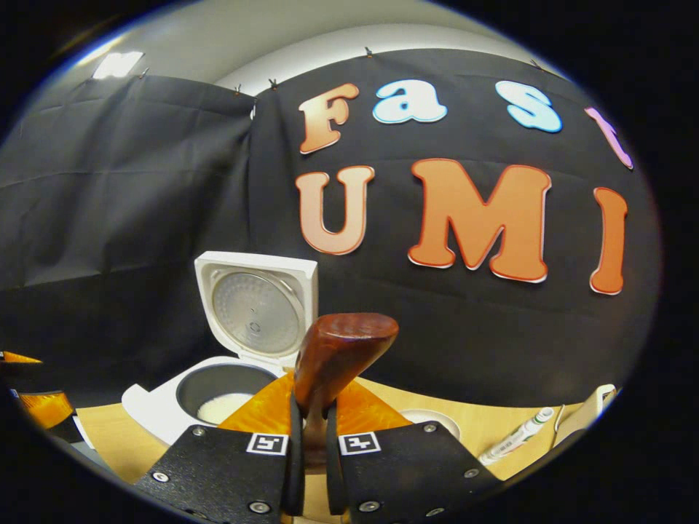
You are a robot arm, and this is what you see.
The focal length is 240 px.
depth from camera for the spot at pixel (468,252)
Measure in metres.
Approximately 0.525 metres.
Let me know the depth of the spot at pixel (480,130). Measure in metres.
Depth: 0.457 metres.
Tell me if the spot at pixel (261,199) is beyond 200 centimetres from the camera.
No.
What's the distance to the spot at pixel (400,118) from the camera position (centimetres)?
55.0 centimetres from the camera.
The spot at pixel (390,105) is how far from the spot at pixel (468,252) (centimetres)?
My estimate is 53.0 centimetres.
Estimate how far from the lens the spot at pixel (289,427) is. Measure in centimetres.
Around 7.1 centimetres.
